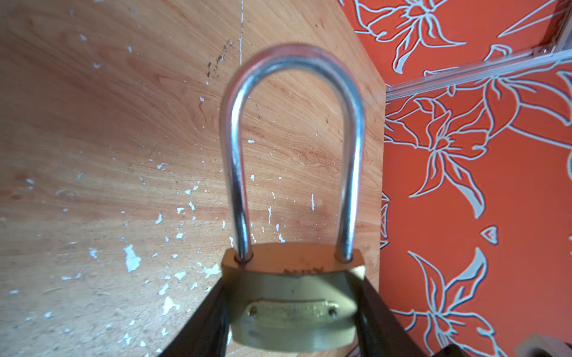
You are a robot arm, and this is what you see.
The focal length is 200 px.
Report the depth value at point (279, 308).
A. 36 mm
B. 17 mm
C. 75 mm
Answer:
C
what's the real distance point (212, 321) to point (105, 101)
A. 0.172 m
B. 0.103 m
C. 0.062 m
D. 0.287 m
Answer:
A
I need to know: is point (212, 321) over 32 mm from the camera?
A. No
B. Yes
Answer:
B
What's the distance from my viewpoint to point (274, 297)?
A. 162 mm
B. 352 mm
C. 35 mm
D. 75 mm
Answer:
D
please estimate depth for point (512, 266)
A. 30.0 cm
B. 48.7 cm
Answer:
B
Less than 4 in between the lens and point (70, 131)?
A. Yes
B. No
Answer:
B
